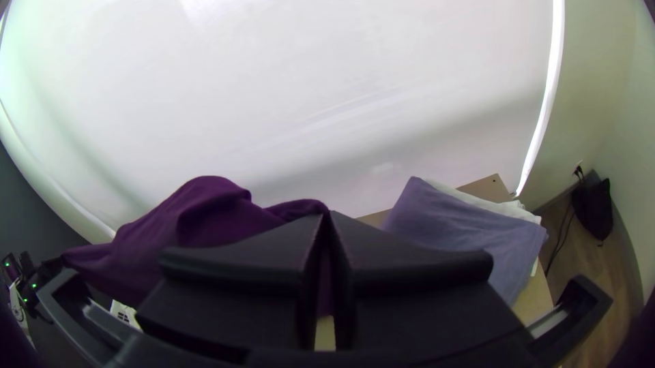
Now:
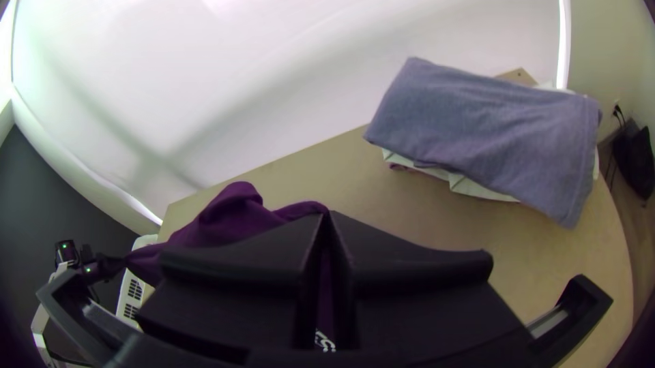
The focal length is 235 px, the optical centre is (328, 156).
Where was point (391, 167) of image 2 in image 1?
hidden
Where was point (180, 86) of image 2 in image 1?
[190, 160]
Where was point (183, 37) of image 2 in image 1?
[200, 118]
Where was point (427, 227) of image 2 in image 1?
hidden
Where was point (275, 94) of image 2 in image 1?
[286, 180]
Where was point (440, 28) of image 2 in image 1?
[438, 137]
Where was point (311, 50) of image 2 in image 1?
[327, 151]
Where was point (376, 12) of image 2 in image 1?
[390, 125]
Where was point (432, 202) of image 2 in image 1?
hidden
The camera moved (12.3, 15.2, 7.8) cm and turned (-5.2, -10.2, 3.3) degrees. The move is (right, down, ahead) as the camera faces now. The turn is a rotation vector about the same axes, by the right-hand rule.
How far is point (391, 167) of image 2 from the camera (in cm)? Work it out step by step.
Same point in image 1: hidden, so can't triangulate
Depth ~ 37.0 cm
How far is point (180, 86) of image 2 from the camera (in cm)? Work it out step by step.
Same point in image 1: (190, 160)
Lens distortion: too large to triangulate
Depth ~ 48.2 cm
